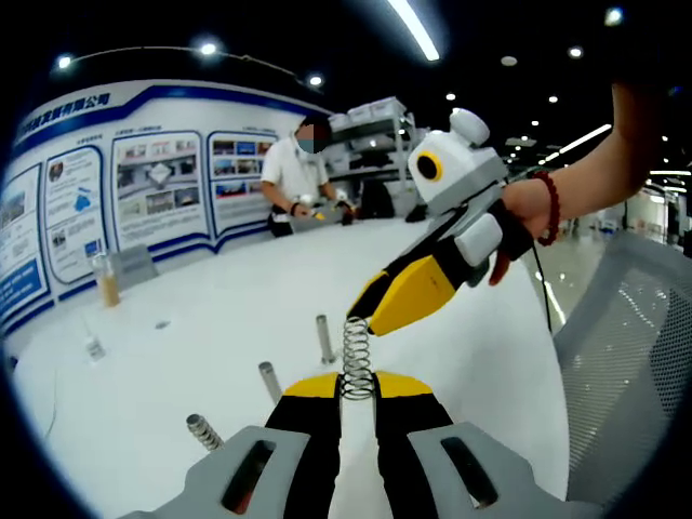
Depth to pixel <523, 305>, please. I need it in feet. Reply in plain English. About 0.9 ft.
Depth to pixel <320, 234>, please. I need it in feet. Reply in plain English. About 4.1 ft.
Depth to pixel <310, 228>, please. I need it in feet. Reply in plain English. About 5.1 ft.
